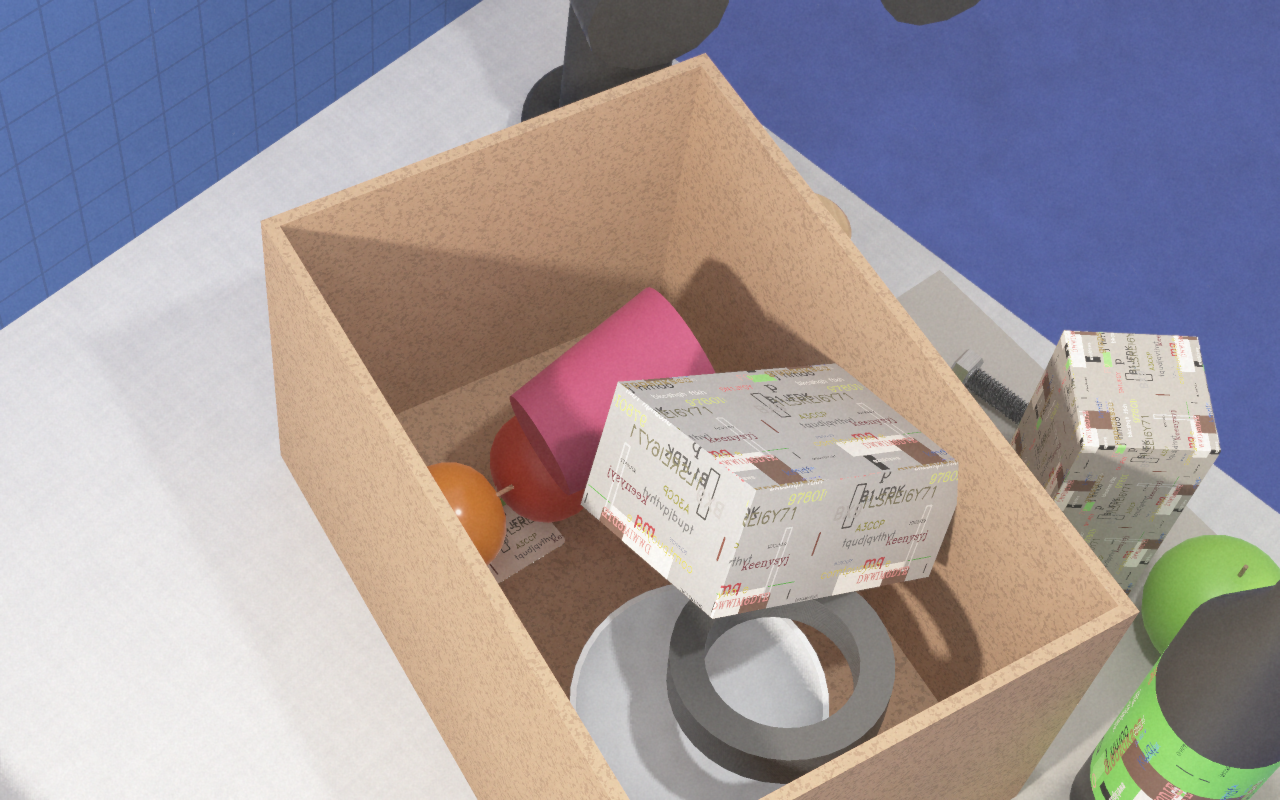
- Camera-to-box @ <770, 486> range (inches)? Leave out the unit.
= 36.2
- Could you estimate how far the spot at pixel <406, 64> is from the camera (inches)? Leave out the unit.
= 53.4
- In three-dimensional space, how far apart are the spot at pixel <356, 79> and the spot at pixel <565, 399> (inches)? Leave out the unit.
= 14.8
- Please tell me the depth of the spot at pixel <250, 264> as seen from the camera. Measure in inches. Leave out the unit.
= 49.4
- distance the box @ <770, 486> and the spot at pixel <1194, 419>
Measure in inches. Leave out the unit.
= 9.7
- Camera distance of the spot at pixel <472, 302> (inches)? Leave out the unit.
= 45.2
